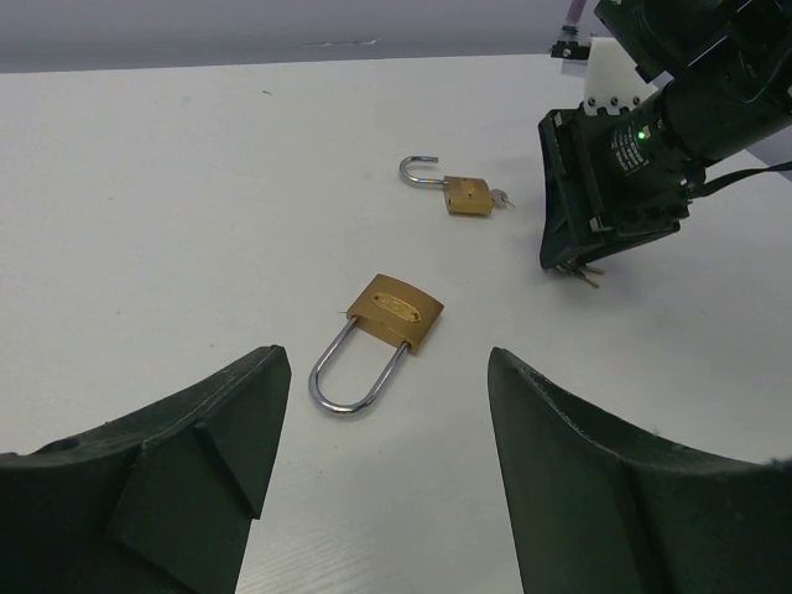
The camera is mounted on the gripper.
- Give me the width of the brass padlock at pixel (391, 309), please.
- In reality, the brass padlock at pixel (391, 309) is 0.045 m wide.
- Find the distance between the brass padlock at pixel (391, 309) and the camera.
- The z-distance from the camera to the brass padlock at pixel (391, 309) is 0.342 m.
